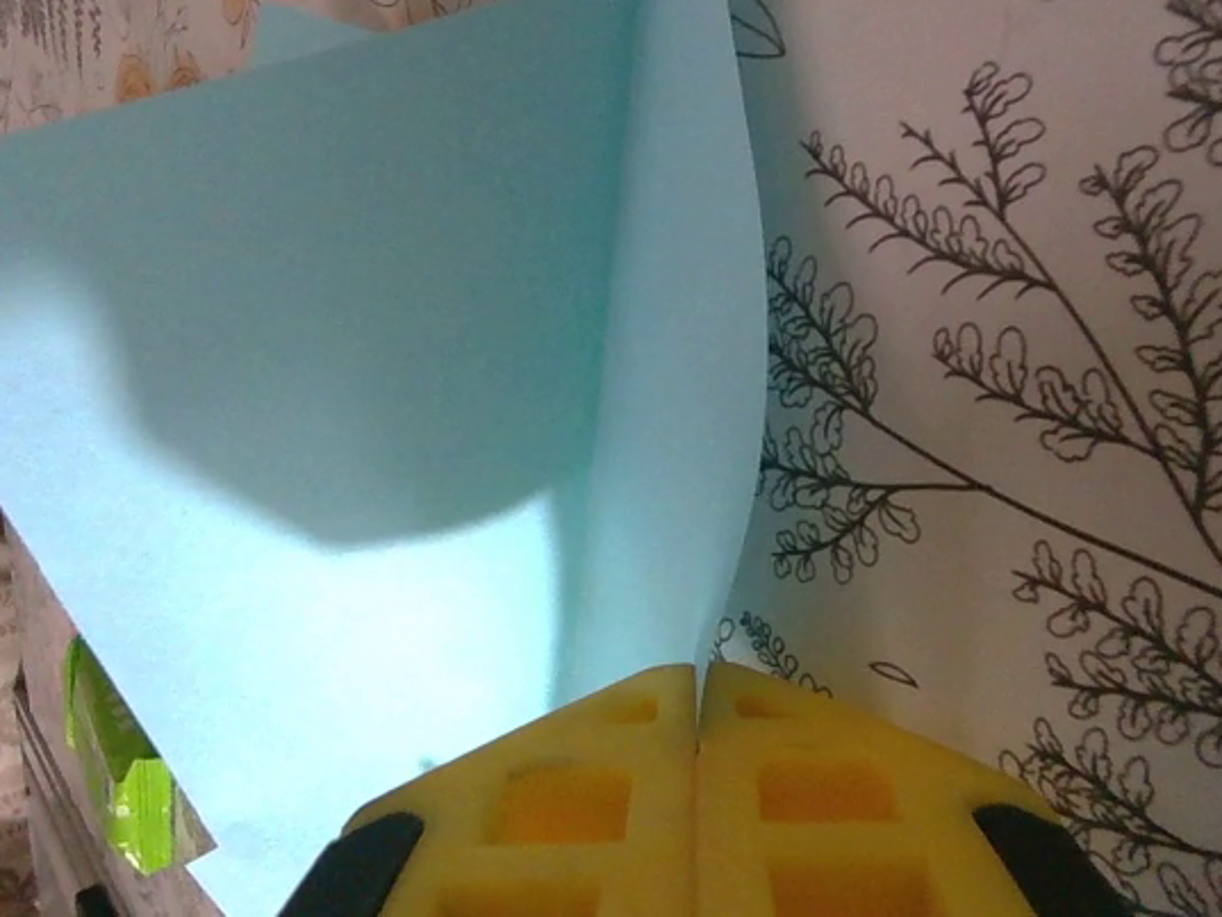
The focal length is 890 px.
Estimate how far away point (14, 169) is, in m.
0.082
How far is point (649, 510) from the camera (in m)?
0.096
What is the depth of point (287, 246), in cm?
8.7
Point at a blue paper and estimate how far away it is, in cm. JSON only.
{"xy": [356, 353], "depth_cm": 9.2}
